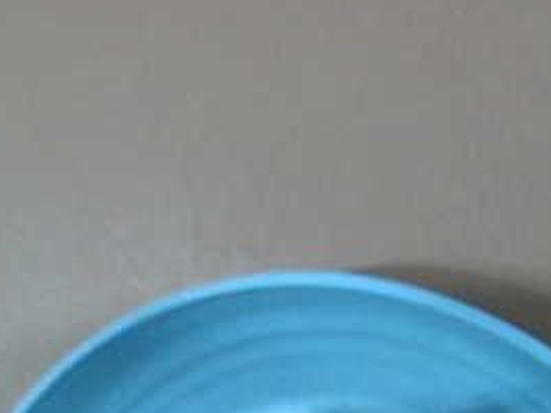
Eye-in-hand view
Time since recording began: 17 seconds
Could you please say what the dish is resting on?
A plain grey surface.
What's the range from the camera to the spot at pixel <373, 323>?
168 mm.
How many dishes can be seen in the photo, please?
There is one dish, partly in view.
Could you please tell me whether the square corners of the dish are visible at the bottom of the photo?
Actually, the visible edge of the dish is curved, with no square corners in view.
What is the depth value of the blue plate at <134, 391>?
187 mm.
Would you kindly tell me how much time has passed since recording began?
17 seconds have passed since recording began.
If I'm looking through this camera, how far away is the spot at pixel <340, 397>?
177 mm.
